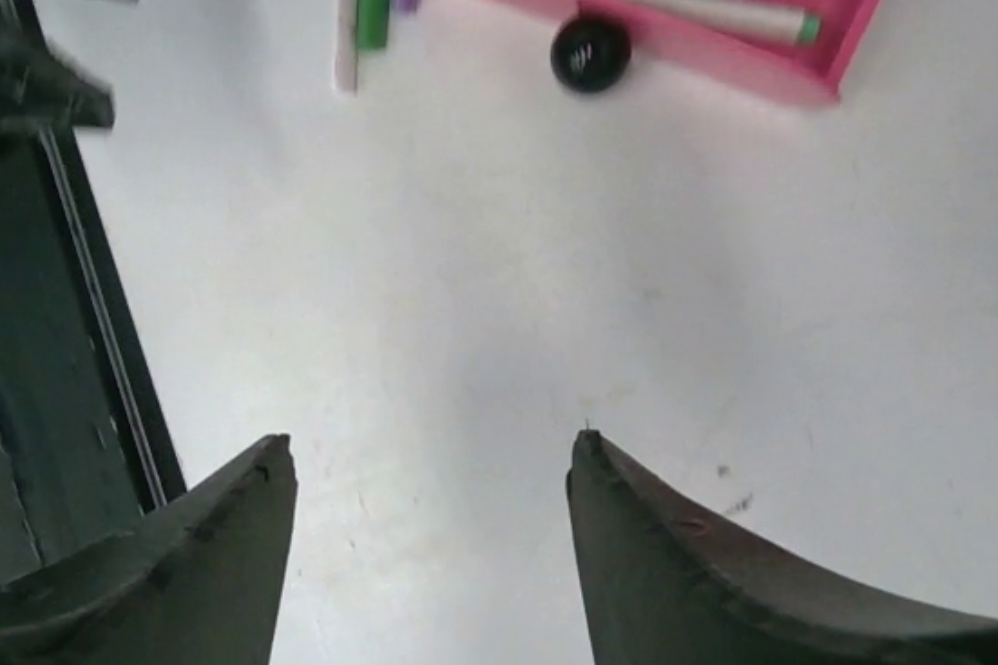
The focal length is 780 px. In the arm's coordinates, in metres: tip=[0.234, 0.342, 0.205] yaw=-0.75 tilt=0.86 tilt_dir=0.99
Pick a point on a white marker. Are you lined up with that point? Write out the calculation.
White marker: pixel (765, 20)
Spot straight below the gripper: (522, 384)
Offset right in the picture ≈ 0.093 m
Offset up in the picture ≈ 0.139 m
Picture right, in the arm's axes = (cos(yaw), sin(yaw)) = (cos(-0.75), sin(-0.75)) = (0.732, -0.682)
Picture up, in the arm's axes = (-sin(yaw), cos(yaw)) = (0.682, 0.732)
Move = offset right * picture right + offset up * picture up = 0.093 * (0.732, -0.682) + 0.139 * (0.682, 0.732) = (0.163, 0.038) m
Goal = tip + move = (0.234, 0.342) + (0.163, 0.038) = (0.397, 0.380) m
Distance to move = sqrt(0.163^2 + 0.038^2) = 0.167 m
Lined up (within 0.02 m)? 0.167 >= 0.02, so no
